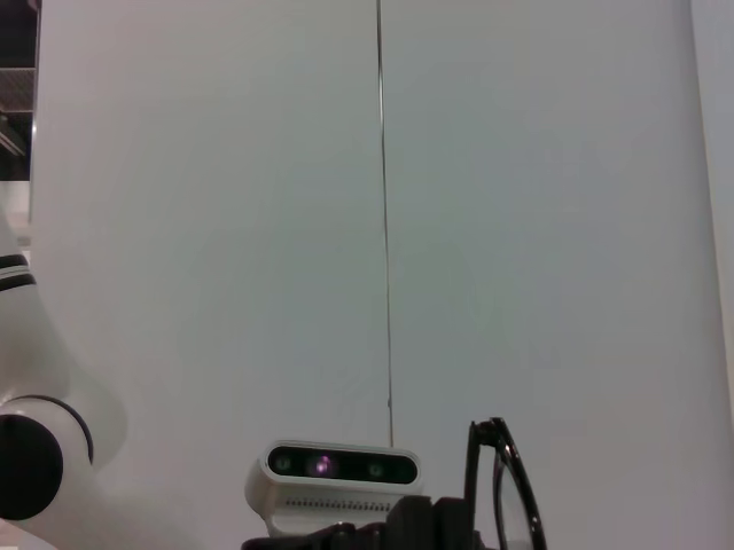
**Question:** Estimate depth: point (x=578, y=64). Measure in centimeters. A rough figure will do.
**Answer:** About 78 cm.

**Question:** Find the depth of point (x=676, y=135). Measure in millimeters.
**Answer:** Estimated at 780 mm.

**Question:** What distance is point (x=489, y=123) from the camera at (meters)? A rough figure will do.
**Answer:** I'd estimate 0.77 m.

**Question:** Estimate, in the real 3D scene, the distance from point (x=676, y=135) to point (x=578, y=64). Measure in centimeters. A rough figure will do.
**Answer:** Straight line: 13 cm.

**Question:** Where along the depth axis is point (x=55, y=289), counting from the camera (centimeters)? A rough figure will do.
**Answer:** Approximately 74 cm.

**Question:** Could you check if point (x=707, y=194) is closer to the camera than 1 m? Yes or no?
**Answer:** yes

